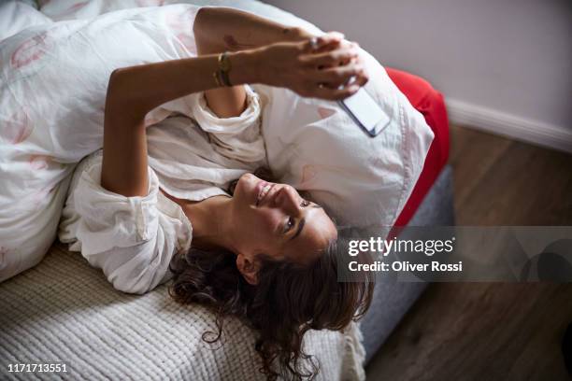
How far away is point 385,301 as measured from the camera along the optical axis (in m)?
1.52

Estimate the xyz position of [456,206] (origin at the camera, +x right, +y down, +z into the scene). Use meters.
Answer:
(0.58, 0.06, 1.94)

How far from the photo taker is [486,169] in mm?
2045

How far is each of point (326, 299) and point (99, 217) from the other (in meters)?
0.48

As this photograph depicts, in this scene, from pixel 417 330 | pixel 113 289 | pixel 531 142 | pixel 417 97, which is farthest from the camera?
pixel 531 142

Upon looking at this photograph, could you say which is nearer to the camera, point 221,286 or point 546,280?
point 221,286

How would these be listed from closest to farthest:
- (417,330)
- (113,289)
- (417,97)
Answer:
(113,289)
(417,97)
(417,330)

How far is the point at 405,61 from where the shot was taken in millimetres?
2219

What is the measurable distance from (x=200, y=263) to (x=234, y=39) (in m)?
0.48

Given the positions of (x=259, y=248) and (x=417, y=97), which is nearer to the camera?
(x=259, y=248)

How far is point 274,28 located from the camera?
1.14 m

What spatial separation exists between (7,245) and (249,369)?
1.79ft

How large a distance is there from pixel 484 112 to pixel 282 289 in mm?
1322

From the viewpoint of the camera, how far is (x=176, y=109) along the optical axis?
1.28m

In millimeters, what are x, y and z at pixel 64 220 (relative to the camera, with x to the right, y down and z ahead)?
(-496, 68, 1285)

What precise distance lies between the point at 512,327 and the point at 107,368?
1148 mm

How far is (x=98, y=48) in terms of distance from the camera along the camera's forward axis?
1.20 m

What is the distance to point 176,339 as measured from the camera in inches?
43.2

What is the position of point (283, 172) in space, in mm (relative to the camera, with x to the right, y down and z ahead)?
(-5, -42, 1339)

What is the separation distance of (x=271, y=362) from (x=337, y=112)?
54 cm

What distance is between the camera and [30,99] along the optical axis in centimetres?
114

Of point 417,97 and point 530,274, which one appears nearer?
point 417,97

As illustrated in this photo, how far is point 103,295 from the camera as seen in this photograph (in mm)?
1158
